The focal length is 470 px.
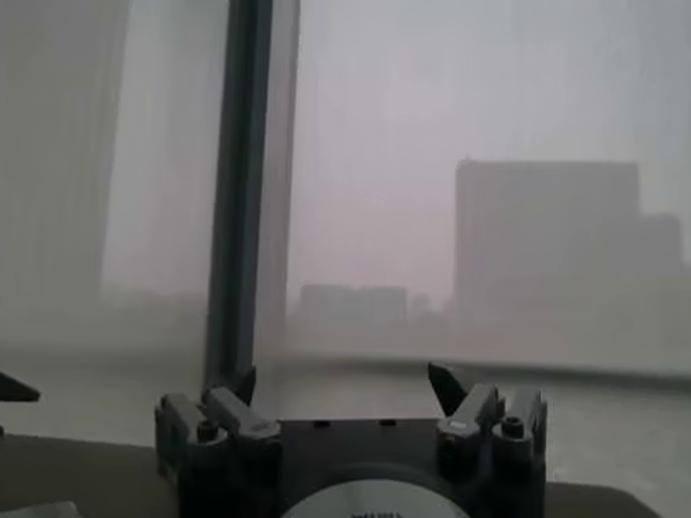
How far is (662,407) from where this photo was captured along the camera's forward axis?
877 mm

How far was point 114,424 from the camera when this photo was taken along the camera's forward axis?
0.924 meters

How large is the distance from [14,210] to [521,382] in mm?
1134

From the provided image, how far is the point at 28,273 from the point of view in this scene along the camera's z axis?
983 millimetres

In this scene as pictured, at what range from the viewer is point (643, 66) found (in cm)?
100.5

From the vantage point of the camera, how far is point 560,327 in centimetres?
92.4

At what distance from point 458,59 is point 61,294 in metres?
1.010

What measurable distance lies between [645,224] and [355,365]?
64.8 cm

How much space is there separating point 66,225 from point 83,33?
1.433 feet

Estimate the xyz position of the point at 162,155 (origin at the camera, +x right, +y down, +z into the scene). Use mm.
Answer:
(-410, -231, 1020)

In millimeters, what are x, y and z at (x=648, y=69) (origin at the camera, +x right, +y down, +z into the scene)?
(634, -397, 1004)

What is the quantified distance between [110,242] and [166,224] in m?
0.131

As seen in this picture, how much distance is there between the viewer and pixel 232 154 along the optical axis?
1.025m

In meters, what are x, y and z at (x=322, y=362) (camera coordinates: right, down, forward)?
(-0.047, 0.210, 0.939)

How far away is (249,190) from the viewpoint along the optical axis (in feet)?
3.329

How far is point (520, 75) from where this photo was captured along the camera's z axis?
3.343 feet

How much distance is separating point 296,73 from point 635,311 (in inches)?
33.85

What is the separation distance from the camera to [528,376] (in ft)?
2.981
